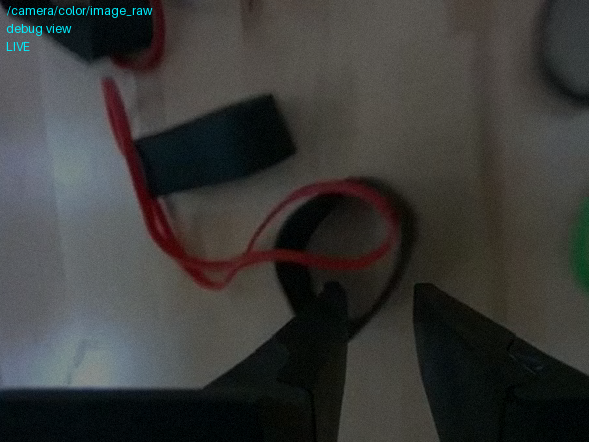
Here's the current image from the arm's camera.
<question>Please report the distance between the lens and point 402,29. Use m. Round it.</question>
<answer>0.12</answer>
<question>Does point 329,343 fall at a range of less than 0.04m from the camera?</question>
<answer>no</answer>
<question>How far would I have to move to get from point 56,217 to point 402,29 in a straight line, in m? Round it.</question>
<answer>0.15</answer>
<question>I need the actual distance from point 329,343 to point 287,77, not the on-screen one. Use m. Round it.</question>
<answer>0.09</answer>
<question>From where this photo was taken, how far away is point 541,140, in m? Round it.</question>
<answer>0.11</answer>
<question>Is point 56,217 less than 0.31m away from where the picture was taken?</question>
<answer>yes</answer>
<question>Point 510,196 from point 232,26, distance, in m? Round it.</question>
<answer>0.10</answer>
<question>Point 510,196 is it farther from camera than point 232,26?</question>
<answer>no</answer>
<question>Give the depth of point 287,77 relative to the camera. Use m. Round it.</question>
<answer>0.13</answer>
